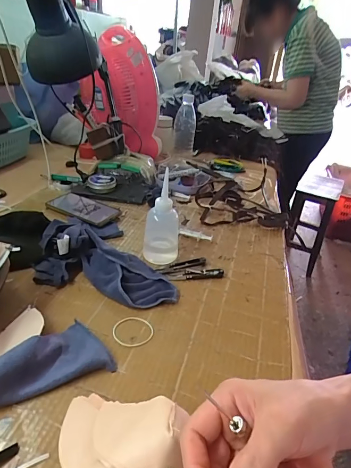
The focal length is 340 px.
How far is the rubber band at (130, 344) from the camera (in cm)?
47.7
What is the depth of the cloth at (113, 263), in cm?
56.2
